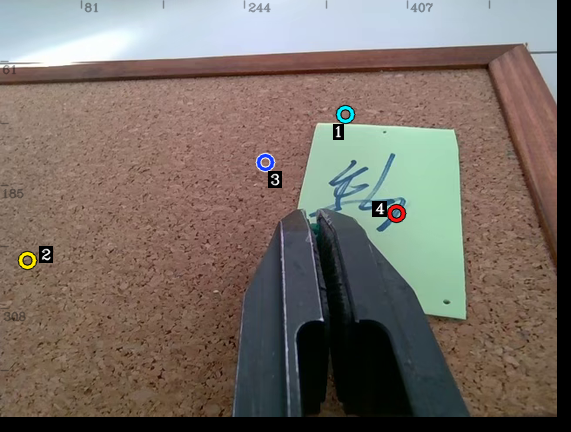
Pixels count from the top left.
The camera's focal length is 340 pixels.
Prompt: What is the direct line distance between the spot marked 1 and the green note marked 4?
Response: 0.057 m.

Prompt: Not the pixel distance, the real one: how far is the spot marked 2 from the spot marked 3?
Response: 0.093 m.

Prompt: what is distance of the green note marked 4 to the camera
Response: 0.110 m.

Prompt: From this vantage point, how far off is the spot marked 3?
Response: 0.134 m.

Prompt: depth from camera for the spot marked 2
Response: 0.119 m.

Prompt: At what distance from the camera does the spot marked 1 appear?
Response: 0.147 m.

